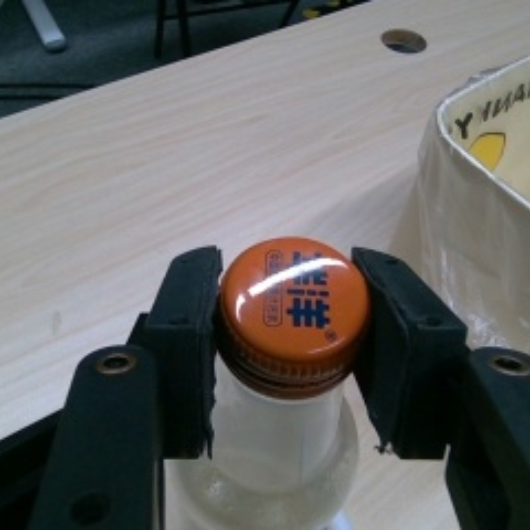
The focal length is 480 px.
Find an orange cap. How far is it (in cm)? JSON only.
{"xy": [292, 290], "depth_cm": 9.1}
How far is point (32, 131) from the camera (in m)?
0.415
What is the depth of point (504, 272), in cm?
20.2
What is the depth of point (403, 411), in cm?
7.9
